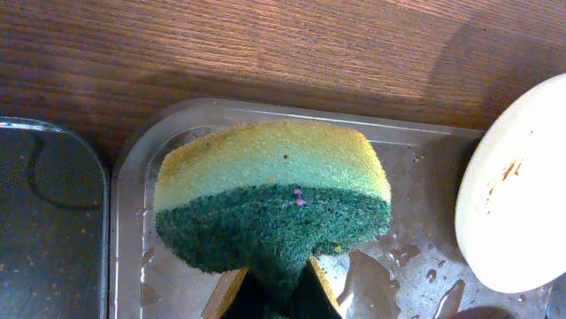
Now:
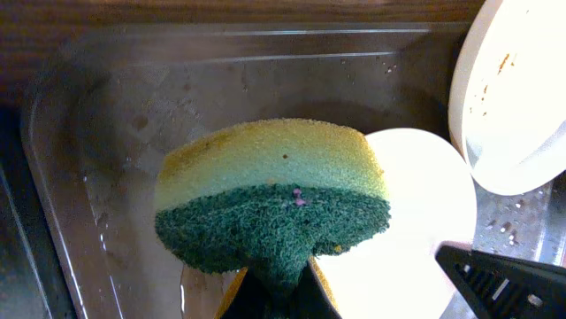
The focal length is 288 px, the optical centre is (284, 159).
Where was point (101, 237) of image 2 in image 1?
[142, 269]
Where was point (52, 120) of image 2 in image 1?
[135, 162]
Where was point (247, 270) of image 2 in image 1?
on the gripper
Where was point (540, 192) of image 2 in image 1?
[542, 290]
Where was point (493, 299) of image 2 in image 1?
out of view
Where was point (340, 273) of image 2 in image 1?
out of view
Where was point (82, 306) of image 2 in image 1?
out of view
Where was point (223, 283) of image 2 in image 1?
out of view
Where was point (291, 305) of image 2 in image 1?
on the gripper
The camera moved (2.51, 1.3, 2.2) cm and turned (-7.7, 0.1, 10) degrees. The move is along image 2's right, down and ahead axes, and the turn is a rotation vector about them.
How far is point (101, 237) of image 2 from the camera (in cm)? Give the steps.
Same point in image 1: (142, 269)
Lens distortion: small
Without the rotation = (142, 269) rotated by (7.7, -0.1, -10) degrees = (165, 248)
Disparity in x = 165 − 101 = 64 px
Pixels from centre = 165 − 284 = -119 px
Depth = (focal length × move right − pixels from centre × move ahead) / disparity = (288 × 2.51 − (-119) × 2.2) / 64 = (722.88 − (-261.8)) / 64 = 984.68 / 64 = 15.4 cm
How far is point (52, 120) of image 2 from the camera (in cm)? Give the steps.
Same point in image 1: (135, 162)
Lens distortion: small
Without the rotation = (135, 162) rotated by (7.7, -0.1, -10) degrees = (134, 149)
Disparity in x = 134 − 52 = 82 px
Pixels from centre = 134 − 284 = -150 px
Depth = (focal length × move right − pixels from centre × move ahead) / disparity = (288 × 2.51 − (-150) × 2.2) / 82 = (722.88 − (-330)) / 82 = 1052.88 / 82 = 12.8 cm
